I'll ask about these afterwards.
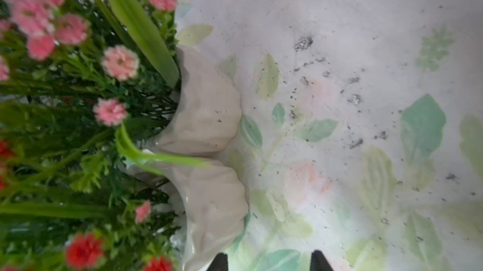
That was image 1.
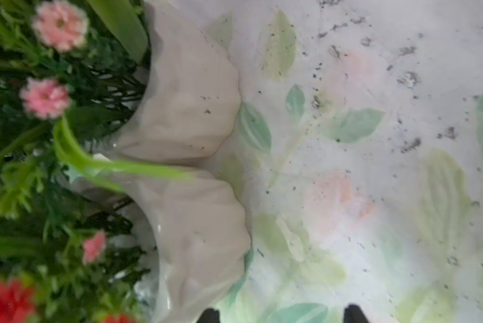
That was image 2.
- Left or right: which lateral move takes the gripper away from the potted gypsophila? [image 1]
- Right
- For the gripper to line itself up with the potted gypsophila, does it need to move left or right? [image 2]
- Left
